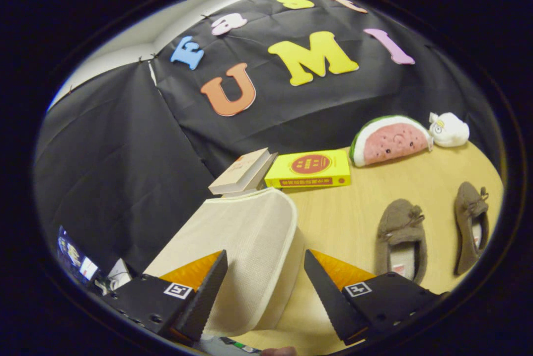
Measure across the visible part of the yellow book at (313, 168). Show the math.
Real size ≈ 26.0 cm
Edges: (268, 171), (349, 167)
Size in pixels = √((349 - 268)² + (171 - 167)²) = 81 px
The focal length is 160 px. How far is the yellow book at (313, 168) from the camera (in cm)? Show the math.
Depth = focal length · real size / size in pixels = 160 · 26.0 / 81 = 51.4 cm
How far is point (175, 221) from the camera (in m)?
0.853
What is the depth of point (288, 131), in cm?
75.2
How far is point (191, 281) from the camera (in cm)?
7.8
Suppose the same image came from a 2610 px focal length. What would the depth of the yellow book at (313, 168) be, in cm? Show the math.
Depth = focal length · real size / size in pixels = 2610 · 26.0 / 81 = 837.8 cm
